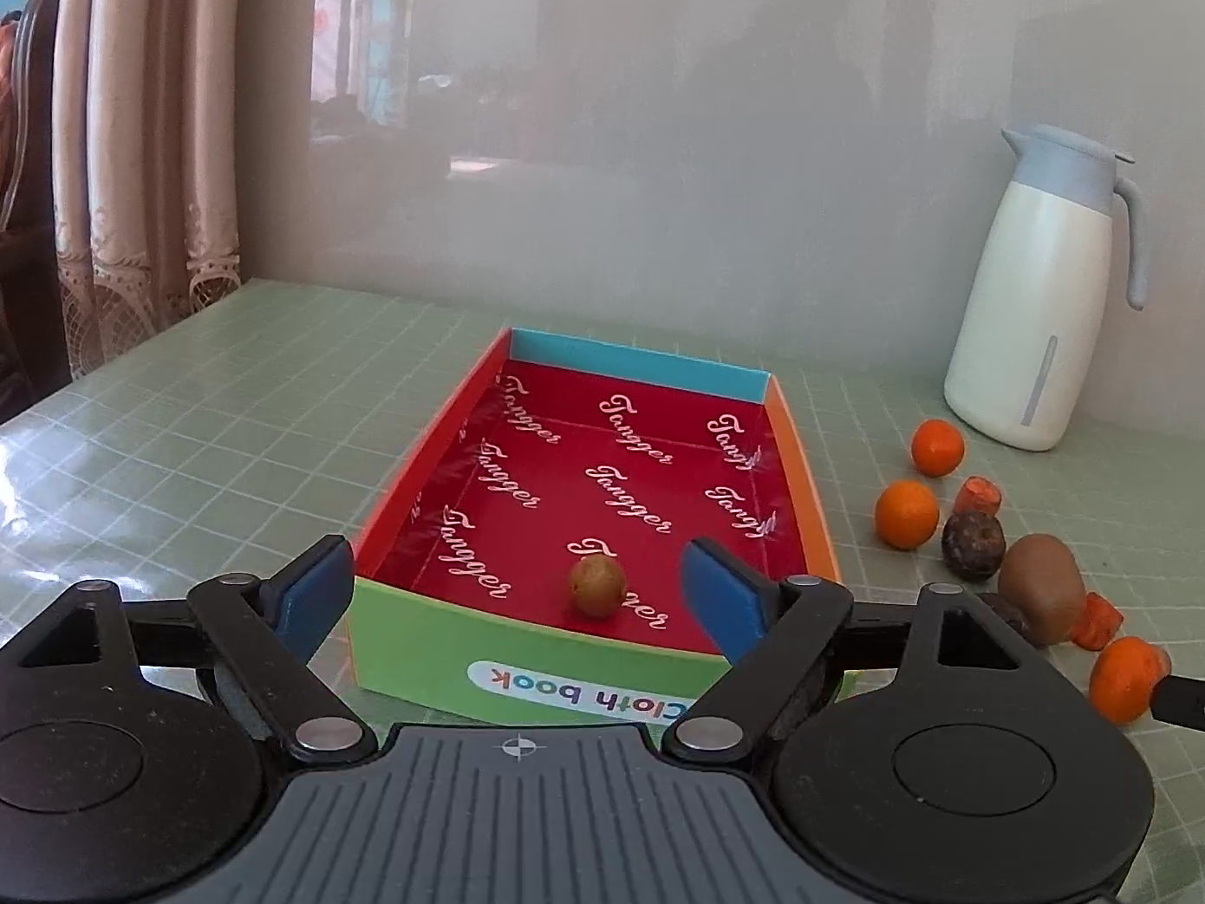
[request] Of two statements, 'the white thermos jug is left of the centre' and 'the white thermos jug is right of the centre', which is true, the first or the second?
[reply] the second
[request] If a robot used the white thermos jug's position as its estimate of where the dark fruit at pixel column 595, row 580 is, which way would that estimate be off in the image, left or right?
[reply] right
